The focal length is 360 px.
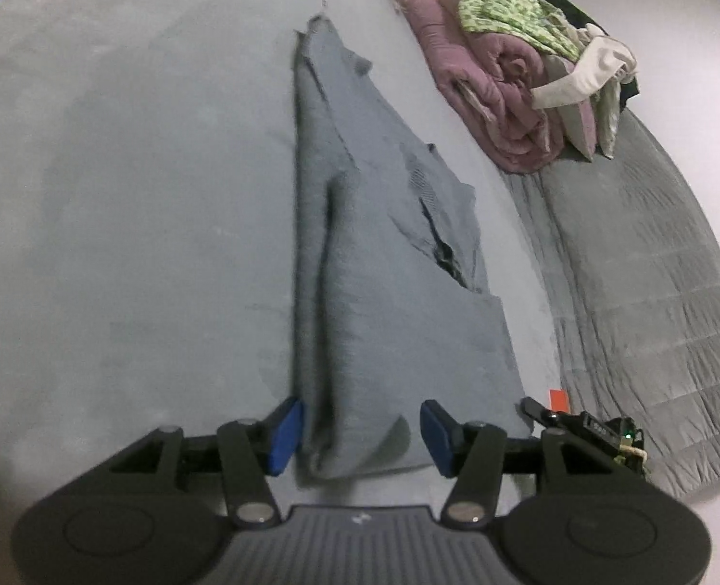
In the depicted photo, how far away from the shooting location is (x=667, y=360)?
0.647 meters

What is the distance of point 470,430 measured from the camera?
9.1cm

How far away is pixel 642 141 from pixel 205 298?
143.0 centimetres

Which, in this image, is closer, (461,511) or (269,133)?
(461,511)

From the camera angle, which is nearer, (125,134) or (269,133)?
(125,134)

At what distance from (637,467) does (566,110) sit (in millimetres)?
943

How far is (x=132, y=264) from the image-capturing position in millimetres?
88

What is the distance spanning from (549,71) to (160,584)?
1.091 m

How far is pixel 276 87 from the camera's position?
6.76 inches

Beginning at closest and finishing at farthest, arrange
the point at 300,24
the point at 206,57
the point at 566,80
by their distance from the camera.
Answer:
the point at 206,57 → the point at 300,24 → the point at 566,80

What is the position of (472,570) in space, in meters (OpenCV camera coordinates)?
(0.018, 0.044, 0.042)

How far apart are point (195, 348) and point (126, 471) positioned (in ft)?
0.150

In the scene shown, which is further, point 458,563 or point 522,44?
point 522,44

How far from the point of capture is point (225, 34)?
0.146 metres

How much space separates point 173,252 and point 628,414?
3.104ft

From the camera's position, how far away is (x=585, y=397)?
706mm

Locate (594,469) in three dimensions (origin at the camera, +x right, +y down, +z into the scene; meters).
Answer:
(0.058, 0.042, 0.066)

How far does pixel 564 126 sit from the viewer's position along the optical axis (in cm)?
88.7

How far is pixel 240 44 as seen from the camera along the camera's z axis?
0.508 ft

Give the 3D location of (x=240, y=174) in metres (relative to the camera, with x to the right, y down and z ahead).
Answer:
(-0.048, -0.048, 0.134)

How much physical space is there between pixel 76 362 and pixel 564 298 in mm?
986

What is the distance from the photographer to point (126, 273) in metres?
0.086

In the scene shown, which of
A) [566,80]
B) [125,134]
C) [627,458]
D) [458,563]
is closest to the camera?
[458,563]
